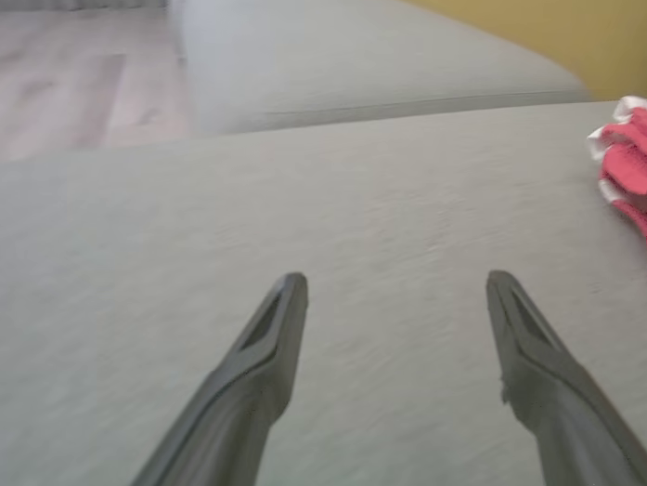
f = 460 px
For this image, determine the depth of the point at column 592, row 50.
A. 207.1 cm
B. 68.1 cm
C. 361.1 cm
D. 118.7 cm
B. 68.1 cm
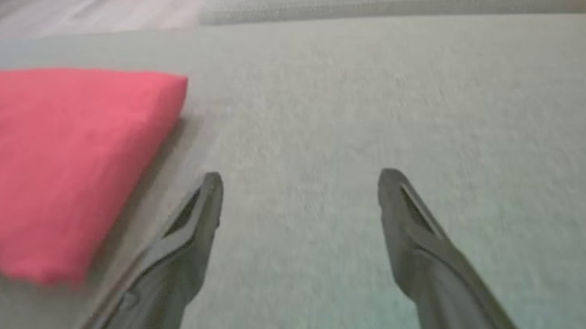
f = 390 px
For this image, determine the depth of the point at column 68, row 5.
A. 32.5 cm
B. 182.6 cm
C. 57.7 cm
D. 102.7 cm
B. 182.6 cm
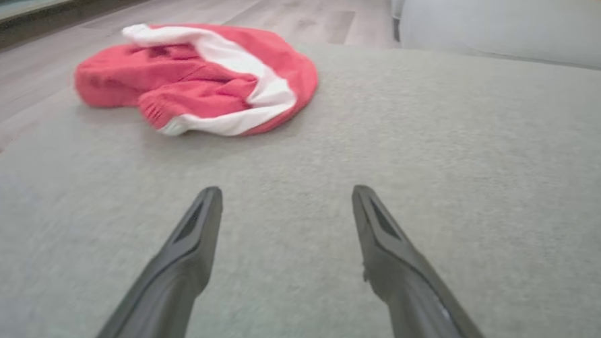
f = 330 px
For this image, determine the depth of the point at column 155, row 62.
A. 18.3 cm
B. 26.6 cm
B. 26.6 cm
